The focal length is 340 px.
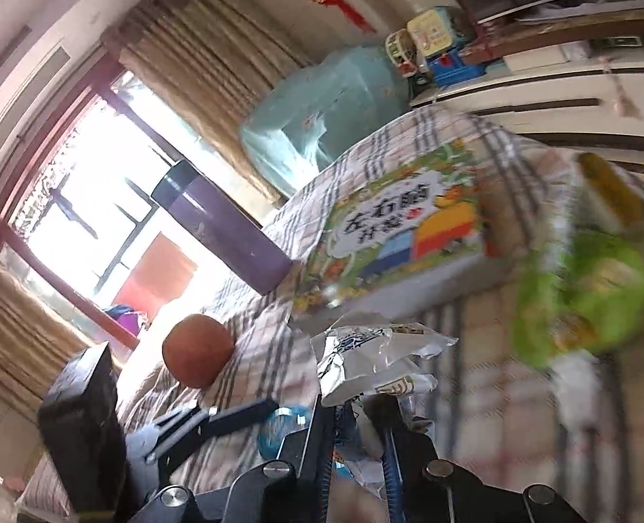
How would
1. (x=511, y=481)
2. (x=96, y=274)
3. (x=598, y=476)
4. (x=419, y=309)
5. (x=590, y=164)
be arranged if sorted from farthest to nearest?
(x=96, y=274), (x=419, y=309), (x=590, y=164), (x=511, y=481), (x=598, y=476)

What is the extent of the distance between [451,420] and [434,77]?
5.005 ft

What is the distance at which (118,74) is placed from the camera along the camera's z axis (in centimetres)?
190.7

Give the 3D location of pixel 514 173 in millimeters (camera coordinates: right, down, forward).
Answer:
(148, -75, 229)

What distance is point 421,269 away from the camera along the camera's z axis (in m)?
0.19

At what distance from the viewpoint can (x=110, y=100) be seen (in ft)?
6.30

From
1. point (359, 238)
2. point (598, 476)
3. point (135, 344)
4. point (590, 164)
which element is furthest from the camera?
point (135, 344)

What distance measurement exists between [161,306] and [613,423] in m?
3.74

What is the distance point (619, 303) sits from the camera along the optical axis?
8.5 centimetres

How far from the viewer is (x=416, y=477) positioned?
0.07m

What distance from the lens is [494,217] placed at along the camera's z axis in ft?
0.68

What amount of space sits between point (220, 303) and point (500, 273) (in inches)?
17.79

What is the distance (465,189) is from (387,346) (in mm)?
151

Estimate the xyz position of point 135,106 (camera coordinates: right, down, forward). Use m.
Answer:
(-1.382, -1.200, 2.029)

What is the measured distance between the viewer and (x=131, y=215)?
3.27 metres

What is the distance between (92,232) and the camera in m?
2.94

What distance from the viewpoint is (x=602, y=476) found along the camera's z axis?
0.214ft

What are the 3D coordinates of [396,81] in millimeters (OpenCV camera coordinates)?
(326, -876, 1418)

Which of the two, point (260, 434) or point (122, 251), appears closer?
point (260, 434)

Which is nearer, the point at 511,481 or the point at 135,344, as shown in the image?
the point at 511,481

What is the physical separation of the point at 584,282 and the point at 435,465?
96 millimetres

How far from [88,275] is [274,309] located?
11.796 ft

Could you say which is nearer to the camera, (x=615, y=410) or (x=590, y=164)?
(x=615, y=410)
